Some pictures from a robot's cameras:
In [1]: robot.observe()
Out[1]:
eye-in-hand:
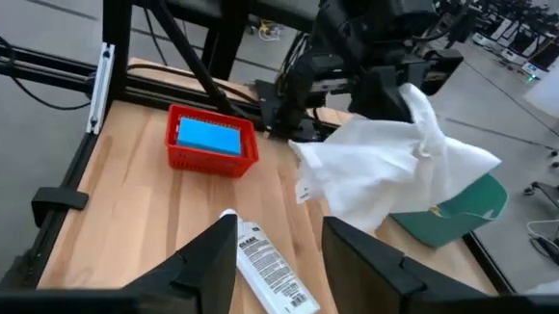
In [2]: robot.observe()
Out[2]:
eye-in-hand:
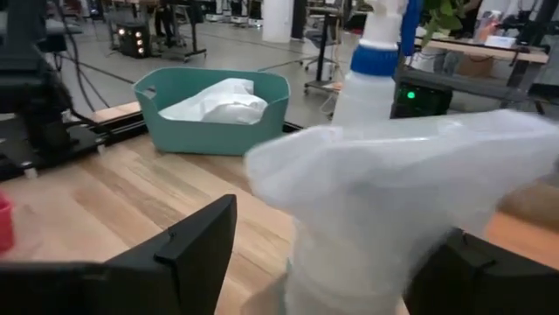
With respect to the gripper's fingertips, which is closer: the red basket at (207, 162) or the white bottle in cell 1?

white bottle

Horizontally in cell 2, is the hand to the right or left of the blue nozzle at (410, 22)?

left

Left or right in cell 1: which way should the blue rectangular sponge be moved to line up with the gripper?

right

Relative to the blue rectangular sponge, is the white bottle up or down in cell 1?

down

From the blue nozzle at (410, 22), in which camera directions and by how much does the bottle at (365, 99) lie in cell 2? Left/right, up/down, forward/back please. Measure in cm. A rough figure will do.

5 left / 7 down / 3 back

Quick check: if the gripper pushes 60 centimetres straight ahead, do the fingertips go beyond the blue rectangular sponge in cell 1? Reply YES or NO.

YES

